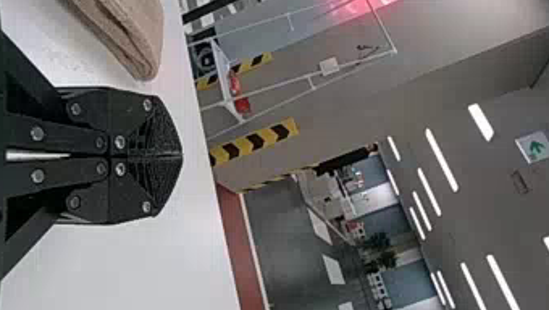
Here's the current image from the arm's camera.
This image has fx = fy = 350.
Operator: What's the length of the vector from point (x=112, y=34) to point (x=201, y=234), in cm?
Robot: Straight line: 30 centimetres.
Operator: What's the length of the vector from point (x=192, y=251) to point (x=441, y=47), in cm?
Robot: Straight line: 230 centimetres.
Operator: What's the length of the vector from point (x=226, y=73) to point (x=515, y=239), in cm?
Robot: Straight line: 416 centimetres.
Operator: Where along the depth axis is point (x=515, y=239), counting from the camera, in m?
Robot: It's 4.22 metres away.
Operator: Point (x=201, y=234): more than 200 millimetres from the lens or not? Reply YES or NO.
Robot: YES
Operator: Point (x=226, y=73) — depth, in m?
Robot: It's 2.44 metres away.
